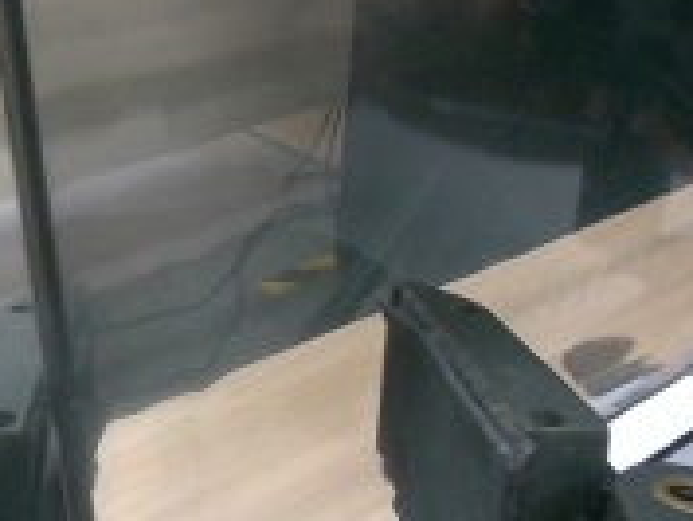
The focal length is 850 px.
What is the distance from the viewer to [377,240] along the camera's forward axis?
116 millimetres

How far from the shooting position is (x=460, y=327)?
0.325 ft

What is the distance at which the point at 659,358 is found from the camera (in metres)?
0.18

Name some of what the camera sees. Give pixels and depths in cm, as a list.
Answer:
- lid (499, 127): 13.1 cm

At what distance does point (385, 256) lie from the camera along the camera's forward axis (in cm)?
11.9

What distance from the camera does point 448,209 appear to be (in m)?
0.13

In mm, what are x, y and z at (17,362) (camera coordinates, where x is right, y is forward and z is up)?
(-33, 81, -10)

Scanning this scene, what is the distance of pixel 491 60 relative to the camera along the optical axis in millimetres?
121

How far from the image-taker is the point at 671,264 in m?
0.18

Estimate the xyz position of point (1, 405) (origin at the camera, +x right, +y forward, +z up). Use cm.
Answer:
(-3.1, 7.3, -1.3)

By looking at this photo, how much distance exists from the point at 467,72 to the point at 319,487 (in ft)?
0.19

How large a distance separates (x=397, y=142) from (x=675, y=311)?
9.5 centimetres

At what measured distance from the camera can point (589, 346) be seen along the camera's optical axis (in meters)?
0.16
